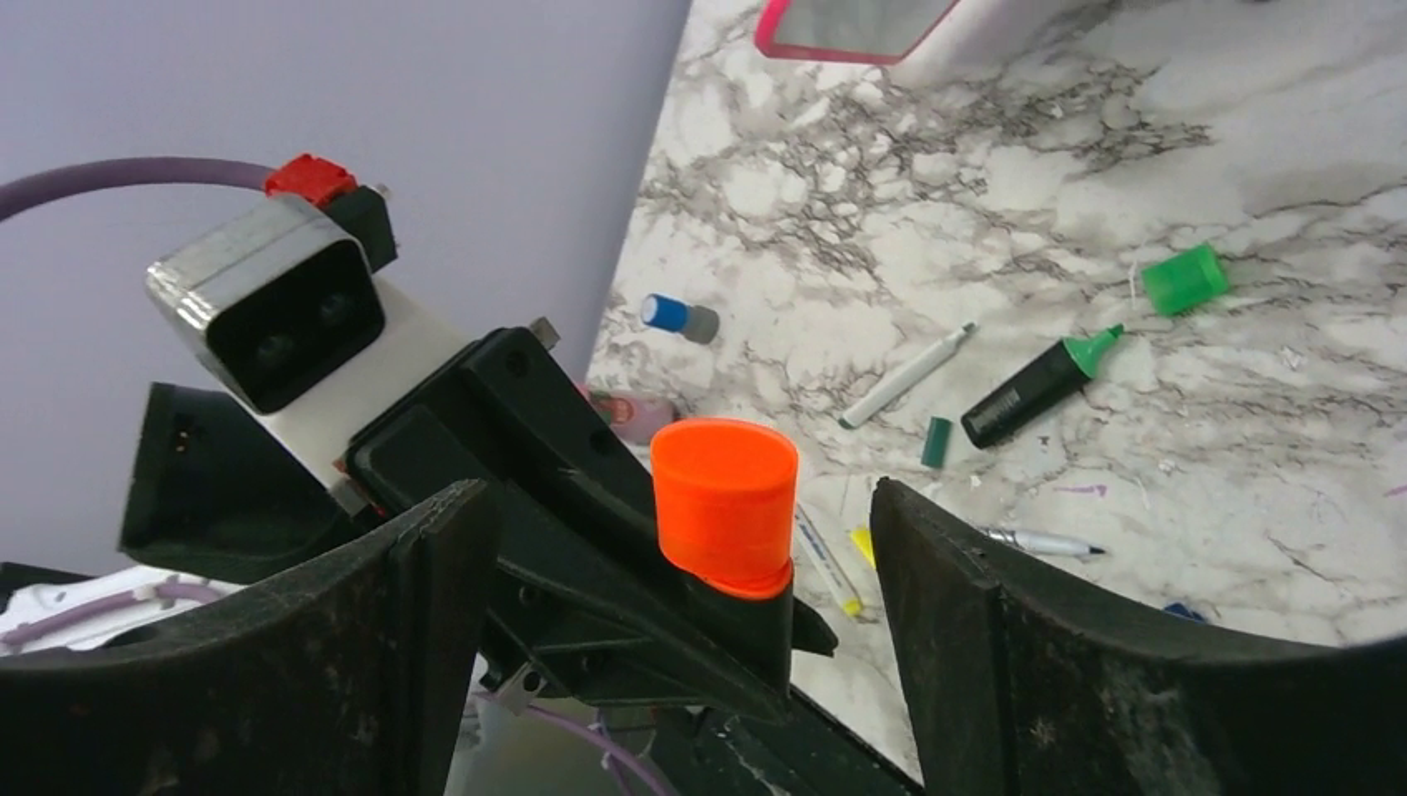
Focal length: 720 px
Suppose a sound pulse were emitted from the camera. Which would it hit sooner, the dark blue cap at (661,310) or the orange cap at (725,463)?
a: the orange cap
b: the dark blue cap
a
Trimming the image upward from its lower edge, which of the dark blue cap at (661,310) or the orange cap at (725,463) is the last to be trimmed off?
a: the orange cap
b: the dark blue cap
b
